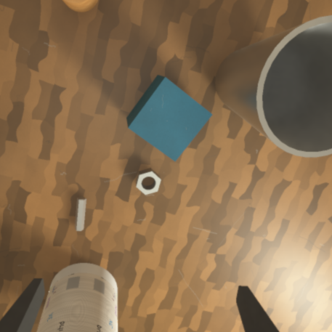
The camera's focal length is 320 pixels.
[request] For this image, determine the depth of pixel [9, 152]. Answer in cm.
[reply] around 25.8 centimeters
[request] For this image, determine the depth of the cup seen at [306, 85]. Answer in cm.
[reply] around 22.9 centimeters
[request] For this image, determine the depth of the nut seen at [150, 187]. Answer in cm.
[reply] around 28.0 centimeters
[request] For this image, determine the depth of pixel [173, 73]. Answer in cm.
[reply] around 25.9 centimeters
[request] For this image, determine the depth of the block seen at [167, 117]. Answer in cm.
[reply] around 22.5 centimeters
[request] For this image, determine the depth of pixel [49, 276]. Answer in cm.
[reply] around 29.9 centimeters
